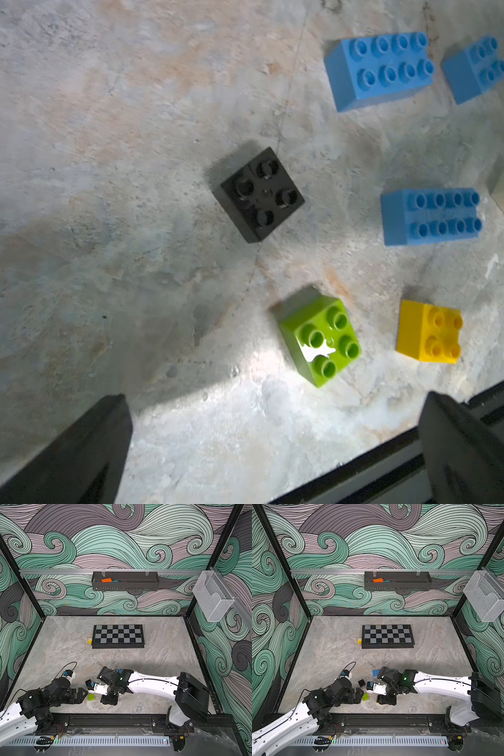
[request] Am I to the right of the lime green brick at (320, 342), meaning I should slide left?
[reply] No.
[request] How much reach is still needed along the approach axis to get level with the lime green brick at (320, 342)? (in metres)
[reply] 0.051 metres or so.
